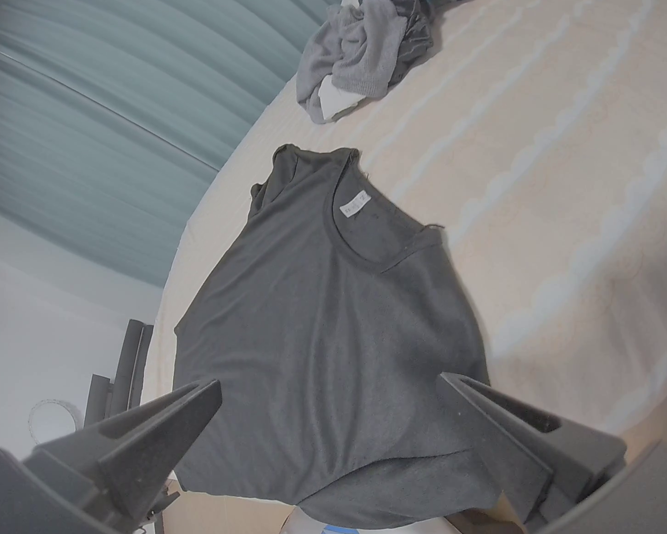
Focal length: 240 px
Which is farther away in this picture, pixel (361, 260) or pixel (157, 232)? Pixel (157, 232)
the camera and pixel (428, 119) more than 30 centimetres apart? No
Say the depth of pixel (134, 246). A rough figure will do. Don't use digits. One hundred eighty-three centimetres
how far away is pixel (448, 57) from the camera in this shot
A rough figure will do. Don't use digits. Twenty-three centimetres
How far do you reckon pixel (262, 289) is from pixel (428, 119)? A rough figure will do. Don't use digits. Twenty-nine centimetres
Where along the depth axis is pixel (470, 125), counting from the camera? A rough figure will do. Don't use digits. Eighteen centimetres
Checking: how far is pixel (262, 289) from my camera right now? A rough figure will do. Don't use digits. Thirty-two centimetres
